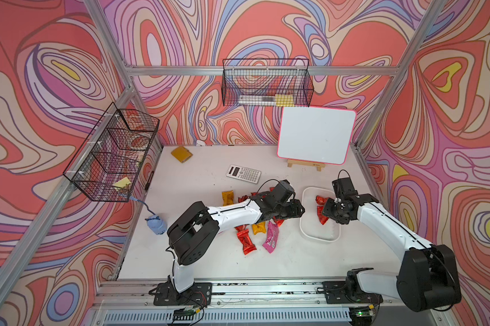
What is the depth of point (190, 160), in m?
1.160
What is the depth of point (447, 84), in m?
0.703
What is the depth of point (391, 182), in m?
0.991
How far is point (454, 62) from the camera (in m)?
0.678
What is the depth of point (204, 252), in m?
0.499
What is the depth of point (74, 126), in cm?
66.1
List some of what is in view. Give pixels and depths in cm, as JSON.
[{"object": "yellow sticky note", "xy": [124, 181], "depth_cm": 73.4}, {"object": "yellow sponge pad", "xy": [181, 152], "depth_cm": 118.1}, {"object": "pink framed whiteboard", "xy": [310, 133], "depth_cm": 103.2}, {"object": "wooden easel stand", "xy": [319, 165], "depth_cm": 106.6}, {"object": "yellow box in basket", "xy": [282, 100], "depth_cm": 83.6}, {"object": "white calculator", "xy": [249, 175], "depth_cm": 107.3}]
